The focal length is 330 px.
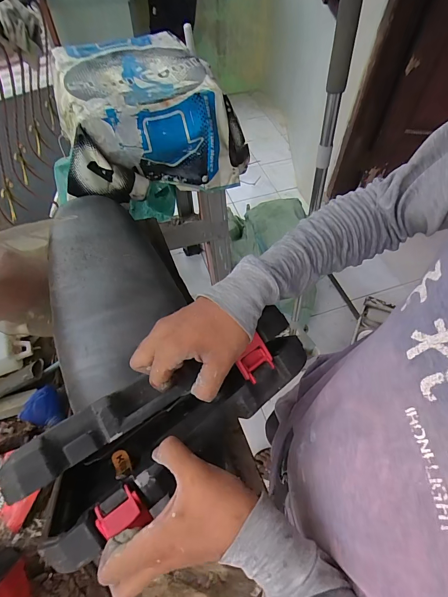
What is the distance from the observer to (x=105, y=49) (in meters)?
0.932

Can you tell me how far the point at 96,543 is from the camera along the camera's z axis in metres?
0.264

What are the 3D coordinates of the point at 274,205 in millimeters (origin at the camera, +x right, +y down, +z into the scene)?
(225, -411, 1450)

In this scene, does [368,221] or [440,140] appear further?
[368,221]

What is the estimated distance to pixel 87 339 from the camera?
594mm

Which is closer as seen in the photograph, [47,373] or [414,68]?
[47,373]

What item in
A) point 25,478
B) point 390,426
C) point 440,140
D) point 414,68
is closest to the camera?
point 390,426

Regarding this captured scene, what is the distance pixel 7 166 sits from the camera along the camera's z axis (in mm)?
1478

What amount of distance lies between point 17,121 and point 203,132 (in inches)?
51.74

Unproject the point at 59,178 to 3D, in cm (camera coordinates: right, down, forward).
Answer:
(-63.6, -46.4, 126.6)

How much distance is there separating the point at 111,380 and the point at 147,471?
0.282 metres

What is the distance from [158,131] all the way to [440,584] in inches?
33.10

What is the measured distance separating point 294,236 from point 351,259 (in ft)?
0.269

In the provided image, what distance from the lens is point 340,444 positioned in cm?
27.4

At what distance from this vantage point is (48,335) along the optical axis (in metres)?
0.684

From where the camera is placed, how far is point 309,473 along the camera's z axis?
1.011ft

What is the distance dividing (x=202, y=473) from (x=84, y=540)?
108 mm

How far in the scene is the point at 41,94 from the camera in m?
1.805

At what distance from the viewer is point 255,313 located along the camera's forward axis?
306 millimetres

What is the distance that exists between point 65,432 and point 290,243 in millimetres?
275

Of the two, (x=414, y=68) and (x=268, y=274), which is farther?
(x=414, y=68)

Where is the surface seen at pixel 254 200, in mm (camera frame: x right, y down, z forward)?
(194, -629, 2110)

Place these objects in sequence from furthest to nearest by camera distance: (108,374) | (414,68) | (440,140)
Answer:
(414,68)
(108,374)
(440,140)
